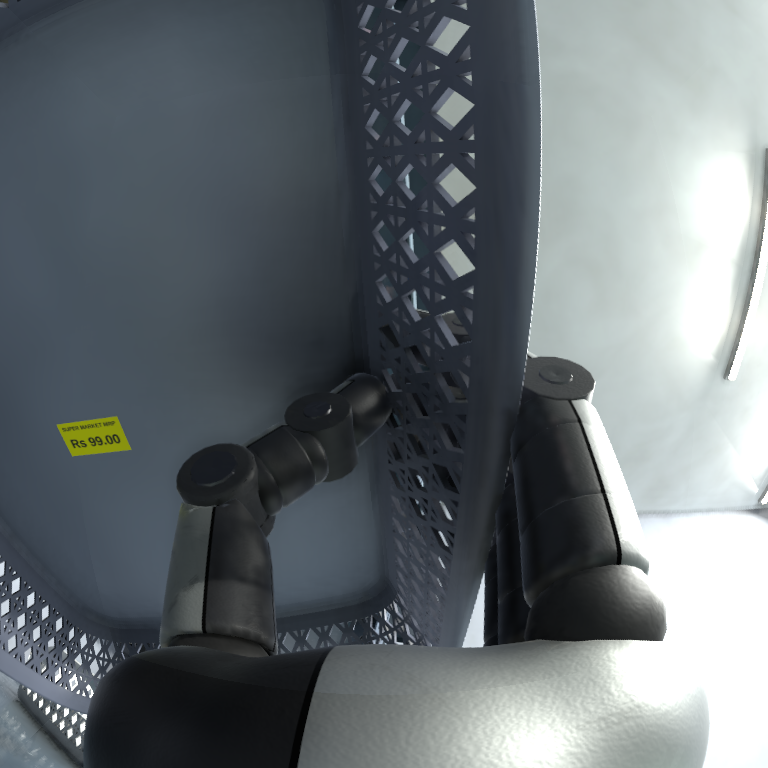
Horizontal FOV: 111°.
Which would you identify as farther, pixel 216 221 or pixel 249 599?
pixel 216 221

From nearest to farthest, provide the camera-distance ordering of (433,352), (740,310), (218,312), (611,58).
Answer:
(433,352)
(218,312)
(611,58)
(740,310)

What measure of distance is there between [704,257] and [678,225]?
0.696ft

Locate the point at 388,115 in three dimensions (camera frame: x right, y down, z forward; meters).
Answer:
(0.001, -0.060, 0.074)

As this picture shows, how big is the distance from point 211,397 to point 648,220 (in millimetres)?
1857

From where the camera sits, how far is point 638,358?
1686 millimetres

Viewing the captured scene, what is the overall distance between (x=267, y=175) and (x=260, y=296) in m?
0.037

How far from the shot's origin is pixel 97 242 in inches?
3.65

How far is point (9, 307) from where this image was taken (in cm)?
9.1

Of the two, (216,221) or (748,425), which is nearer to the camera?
(216,221)

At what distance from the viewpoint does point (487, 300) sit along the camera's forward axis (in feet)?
0.217

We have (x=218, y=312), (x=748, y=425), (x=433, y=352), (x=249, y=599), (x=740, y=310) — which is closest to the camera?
(x=249, y=599)

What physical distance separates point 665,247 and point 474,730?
1951mm

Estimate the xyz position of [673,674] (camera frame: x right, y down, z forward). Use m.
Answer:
(0.028, 0.029, 0.024)

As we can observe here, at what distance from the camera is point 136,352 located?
11.4cm

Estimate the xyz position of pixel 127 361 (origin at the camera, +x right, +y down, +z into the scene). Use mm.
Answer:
(-87, -8, 114)

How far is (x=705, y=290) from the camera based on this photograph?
55.47 inches

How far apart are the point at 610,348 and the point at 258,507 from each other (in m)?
1.980

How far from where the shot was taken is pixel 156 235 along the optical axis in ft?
0.321

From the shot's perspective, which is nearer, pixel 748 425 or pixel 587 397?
pixel 587 397

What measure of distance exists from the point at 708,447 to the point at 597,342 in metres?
1.116

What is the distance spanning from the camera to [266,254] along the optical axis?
0.110 metres

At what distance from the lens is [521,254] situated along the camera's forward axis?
0.055 m
